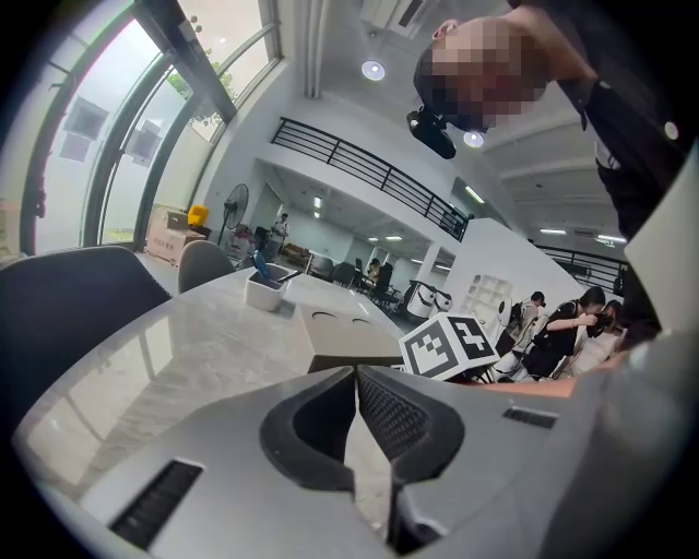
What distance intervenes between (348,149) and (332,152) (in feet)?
1.400

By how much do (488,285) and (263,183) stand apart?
6.553m

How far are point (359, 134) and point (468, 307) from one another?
516.0 cm

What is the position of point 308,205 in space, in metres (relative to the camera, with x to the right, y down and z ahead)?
(-1.721, -3.015, 6.000)

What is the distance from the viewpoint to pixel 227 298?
355 mm

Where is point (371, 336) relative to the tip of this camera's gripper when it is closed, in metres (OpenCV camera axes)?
(0.037, 0.073, 0.261)

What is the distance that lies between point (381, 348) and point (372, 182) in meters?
4.418

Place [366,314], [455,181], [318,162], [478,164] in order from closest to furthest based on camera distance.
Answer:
[366,314] < [318,162] < [478,164] < [455,181]

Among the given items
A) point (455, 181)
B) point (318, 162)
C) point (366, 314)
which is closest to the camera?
point (366, 314)

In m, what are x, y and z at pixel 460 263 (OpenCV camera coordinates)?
(3.063, -0.541, 4.196)

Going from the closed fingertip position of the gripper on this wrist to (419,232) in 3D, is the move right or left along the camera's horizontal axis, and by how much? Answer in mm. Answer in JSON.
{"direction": "right", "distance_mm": 1812}

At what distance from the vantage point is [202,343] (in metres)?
0.198

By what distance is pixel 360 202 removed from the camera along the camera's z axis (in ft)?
12.449

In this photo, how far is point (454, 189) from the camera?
507.8 centimetres

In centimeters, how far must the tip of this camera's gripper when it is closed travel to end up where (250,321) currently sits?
30.7

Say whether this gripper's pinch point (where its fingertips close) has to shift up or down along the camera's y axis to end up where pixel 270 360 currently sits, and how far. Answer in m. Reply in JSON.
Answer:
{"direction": "down", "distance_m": 0.076}

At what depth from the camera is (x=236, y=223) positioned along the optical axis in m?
2.371

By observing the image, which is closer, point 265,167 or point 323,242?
point 265,167

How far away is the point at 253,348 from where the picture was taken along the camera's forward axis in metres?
0.248

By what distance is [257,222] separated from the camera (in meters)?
5.021

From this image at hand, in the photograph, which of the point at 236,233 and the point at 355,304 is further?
the point at 236,233

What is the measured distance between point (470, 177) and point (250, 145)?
6.151 metres

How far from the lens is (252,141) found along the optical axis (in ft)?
8.229

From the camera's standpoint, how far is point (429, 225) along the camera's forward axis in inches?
165.12

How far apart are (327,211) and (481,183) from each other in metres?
5.614

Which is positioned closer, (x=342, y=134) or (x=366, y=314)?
(x=366, y=314)

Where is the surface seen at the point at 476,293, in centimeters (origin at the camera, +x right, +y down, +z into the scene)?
(302.6, 25.6, 347.1)
